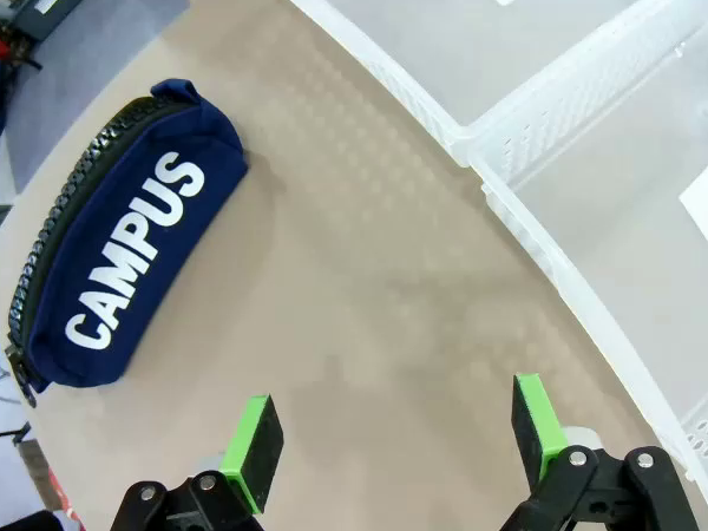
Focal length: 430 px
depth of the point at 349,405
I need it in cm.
24.4 cm

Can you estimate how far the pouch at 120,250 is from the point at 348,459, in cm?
19.8 cm

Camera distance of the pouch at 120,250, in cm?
25.5 cm

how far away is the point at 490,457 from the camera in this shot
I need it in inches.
8.7 in

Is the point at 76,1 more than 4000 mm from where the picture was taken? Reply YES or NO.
NO

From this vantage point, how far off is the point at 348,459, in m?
0.240 m

